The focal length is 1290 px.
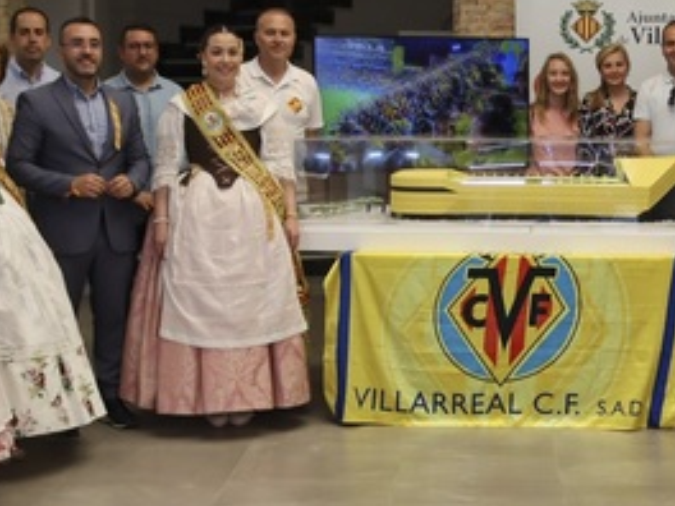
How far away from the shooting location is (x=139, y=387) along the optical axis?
5365 mm

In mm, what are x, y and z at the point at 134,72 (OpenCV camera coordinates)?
(-923, -831, 6090)

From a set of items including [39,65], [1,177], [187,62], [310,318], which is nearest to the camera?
[1,177]

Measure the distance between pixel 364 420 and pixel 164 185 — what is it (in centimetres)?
122

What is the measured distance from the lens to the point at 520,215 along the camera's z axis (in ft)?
17.0

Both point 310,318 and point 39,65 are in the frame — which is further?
point 310,318

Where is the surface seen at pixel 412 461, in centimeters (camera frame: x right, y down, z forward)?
(28, 76, 473)

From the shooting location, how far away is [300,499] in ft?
14.3

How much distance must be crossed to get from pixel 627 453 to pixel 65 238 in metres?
2.33

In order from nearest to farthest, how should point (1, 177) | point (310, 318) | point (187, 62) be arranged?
point (1, 177), point (310, 318), point (187, 62)

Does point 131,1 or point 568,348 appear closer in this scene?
point 568,348

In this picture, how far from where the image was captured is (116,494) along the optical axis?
4.50m

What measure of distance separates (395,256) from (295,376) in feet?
2.12

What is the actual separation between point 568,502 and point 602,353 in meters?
0.98

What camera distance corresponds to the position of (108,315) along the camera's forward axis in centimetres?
536

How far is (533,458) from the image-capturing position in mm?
4711

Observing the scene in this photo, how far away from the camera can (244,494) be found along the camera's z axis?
4.44m

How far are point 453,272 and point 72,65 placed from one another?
5.51 feet

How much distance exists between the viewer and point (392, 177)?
210 inches

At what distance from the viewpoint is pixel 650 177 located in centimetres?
515

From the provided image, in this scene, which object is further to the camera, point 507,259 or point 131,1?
point 131,1

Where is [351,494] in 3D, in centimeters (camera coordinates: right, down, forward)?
(5, 81, 437)

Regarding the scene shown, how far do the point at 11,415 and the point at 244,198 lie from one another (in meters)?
1.22
